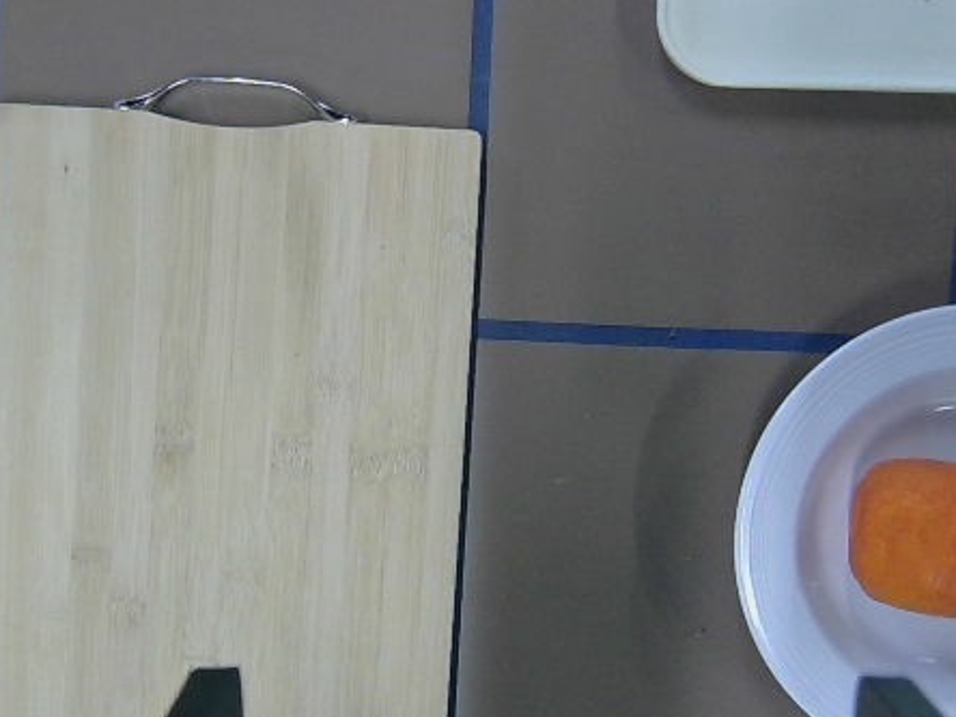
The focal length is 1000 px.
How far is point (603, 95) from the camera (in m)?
0.485
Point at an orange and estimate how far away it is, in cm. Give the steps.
Pixel: (931, 547)
Endpoints: (923, 611), (942, 462)
Size in pixels = √((942 − 923)² + (611 − 462)²) = 150 px
Actual size ≈ 6.7 cm
Distance = focal length × actual size ÷ size in pixels = 1000 × 6.7 ÷ 150 = 44.7 cm
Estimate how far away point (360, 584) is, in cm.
48.9
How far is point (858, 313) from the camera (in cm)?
49.2
